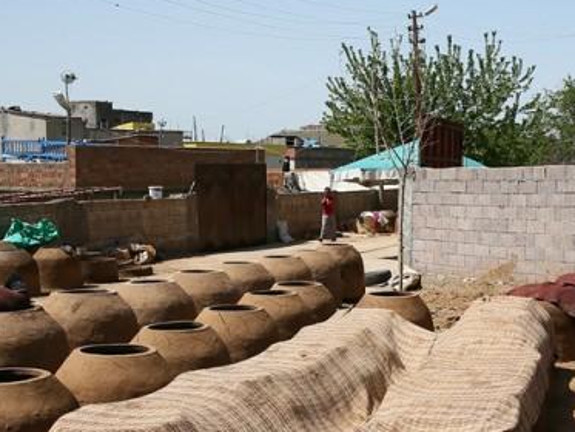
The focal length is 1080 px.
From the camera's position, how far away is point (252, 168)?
24.8 metres

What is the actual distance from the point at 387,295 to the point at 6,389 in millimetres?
4516

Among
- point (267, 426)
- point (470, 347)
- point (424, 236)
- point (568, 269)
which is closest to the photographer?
point (267, 426)

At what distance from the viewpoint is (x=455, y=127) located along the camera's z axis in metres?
30.8

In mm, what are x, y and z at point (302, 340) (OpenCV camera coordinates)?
(102, 808, 7088)

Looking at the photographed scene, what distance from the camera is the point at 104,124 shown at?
57289mm

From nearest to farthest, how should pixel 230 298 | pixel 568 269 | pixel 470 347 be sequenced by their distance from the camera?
1. pixel 470 347
2. pixel 230 298
3. pixel 568 269

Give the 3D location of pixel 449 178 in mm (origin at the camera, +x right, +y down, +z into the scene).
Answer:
(2432, -577, 16250)

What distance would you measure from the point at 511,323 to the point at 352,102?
30.6 metres

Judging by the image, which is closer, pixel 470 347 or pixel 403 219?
pixel 470 347

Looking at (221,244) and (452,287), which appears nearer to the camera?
(452,287)

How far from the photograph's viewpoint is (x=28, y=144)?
4601cm

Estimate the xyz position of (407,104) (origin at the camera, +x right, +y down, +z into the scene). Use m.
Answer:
(3.68, -3.42, 33.27)

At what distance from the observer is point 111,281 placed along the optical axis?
698 inches

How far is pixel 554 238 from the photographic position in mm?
14344

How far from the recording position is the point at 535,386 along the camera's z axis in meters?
6.80

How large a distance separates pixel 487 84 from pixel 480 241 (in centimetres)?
2450

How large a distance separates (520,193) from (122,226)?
30.5ft

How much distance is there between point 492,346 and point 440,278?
29.7 ft

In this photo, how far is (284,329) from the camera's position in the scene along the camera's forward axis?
30.9ft

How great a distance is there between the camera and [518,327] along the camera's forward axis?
25.5ft

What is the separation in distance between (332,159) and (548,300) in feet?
132

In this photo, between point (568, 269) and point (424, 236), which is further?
point (424, 236)
